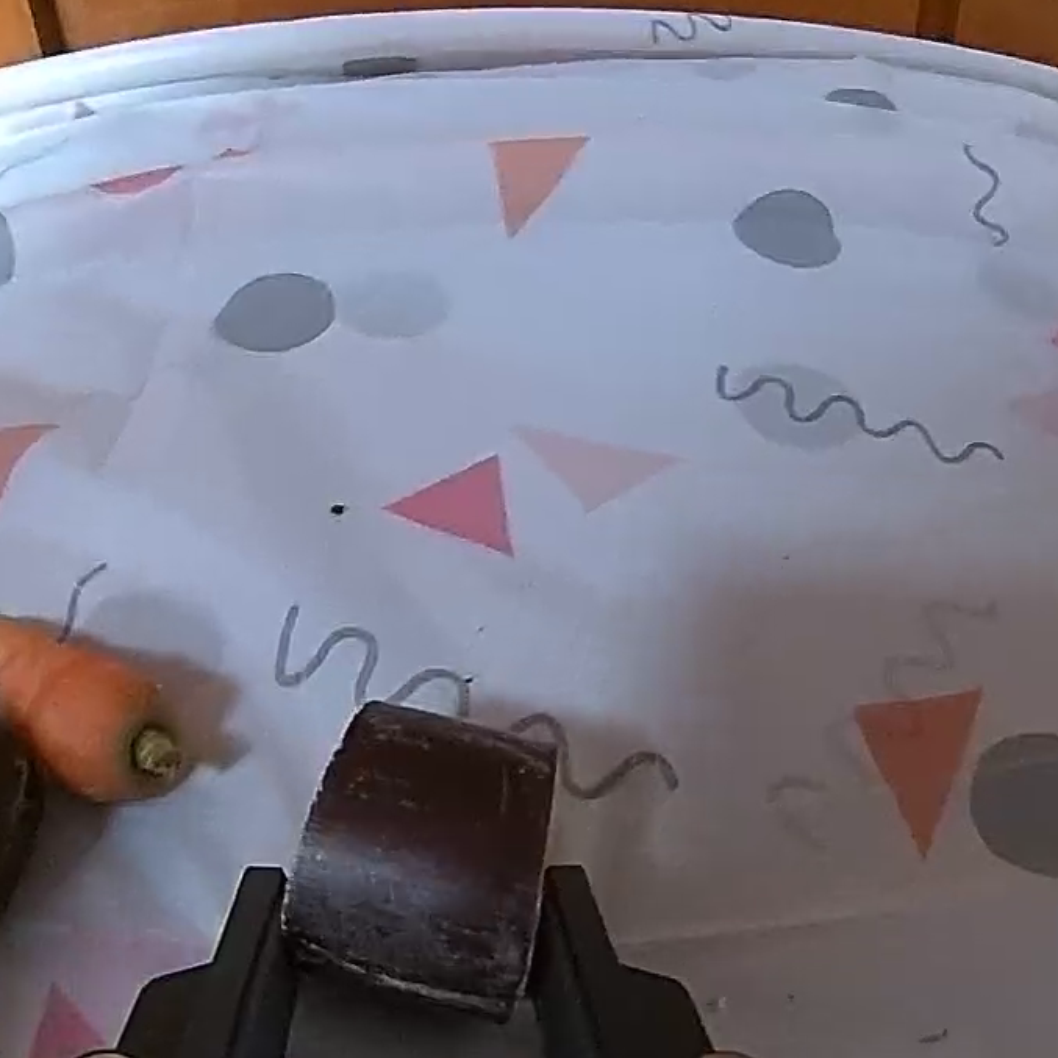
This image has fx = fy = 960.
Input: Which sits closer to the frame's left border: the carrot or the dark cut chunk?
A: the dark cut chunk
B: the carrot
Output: B
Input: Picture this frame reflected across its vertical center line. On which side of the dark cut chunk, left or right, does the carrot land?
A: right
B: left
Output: A
